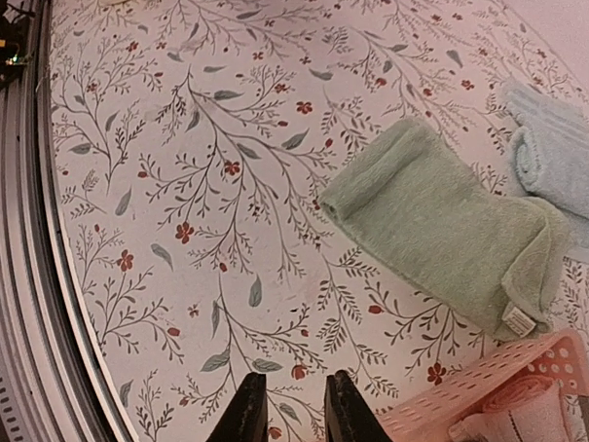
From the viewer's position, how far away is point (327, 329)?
10.08 inches

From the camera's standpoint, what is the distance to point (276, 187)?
0.294 meters

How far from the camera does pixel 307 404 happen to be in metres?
0.237

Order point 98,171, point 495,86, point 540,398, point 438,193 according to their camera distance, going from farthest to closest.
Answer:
point 495,86 → point 98,171 → point 438,193 → point 540,398

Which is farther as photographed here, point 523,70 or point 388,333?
point 523,70

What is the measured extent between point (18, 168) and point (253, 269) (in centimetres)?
32.6

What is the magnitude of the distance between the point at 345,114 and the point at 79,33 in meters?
0.429

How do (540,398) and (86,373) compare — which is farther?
(86,373)

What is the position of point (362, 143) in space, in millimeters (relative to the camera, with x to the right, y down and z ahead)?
(65, -74, 307)

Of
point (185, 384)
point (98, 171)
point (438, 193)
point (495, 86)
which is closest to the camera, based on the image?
point (185, 384)

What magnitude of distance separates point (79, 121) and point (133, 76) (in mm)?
85

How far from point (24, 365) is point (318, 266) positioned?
1.039ft

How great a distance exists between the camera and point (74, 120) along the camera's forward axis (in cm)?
32.6

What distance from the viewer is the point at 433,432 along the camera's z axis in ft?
0.715

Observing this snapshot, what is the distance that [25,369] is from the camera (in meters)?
0.237

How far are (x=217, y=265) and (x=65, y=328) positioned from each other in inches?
6.77

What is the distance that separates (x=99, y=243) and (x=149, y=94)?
174 millimetres

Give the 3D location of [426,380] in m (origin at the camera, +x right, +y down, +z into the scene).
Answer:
(0.110, 0.133, 0.240)

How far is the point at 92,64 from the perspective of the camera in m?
0.354

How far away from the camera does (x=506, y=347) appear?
0.759 ft

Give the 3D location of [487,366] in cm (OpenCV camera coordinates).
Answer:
(15.1, 11.5, 21.3)

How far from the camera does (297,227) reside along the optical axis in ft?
0.927
